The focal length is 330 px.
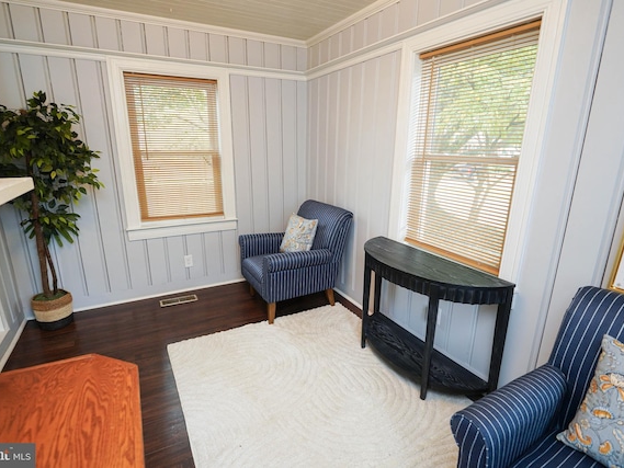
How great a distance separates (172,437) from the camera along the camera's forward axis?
175cm

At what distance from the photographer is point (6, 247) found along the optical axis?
8.73ft

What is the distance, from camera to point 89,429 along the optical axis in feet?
2.84

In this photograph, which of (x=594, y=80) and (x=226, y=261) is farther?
(x=226, y=261)

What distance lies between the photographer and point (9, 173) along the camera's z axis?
7.71 ft

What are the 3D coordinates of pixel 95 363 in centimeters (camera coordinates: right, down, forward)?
(-72, 43, 109)

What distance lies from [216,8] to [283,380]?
2876 mm

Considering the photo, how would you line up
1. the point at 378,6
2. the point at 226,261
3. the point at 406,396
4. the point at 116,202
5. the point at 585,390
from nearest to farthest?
the point at 585,390
the point at 406,396
the point at 378,6
the point at 116,202
the point at 226,261

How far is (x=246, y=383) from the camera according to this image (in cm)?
216

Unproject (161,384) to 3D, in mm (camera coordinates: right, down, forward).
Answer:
(-976, 976, 2132)

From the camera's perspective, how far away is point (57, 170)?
7.99ft

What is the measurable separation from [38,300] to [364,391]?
8.79ft

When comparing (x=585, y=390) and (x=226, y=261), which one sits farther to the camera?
(x=226, y=261)

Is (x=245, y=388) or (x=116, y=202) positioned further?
(x=116, y=202)

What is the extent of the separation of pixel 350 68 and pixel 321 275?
6.09 feet

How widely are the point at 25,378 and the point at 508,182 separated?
2298mm

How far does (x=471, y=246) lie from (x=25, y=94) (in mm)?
3528

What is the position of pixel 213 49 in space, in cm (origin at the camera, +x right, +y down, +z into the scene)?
(-93, -174, 311)

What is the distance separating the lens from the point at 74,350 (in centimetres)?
248

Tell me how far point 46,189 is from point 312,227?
2129 mm

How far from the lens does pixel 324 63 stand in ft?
10.6

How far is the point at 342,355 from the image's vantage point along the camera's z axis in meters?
2.44

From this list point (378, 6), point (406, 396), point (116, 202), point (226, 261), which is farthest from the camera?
point (226, 261)
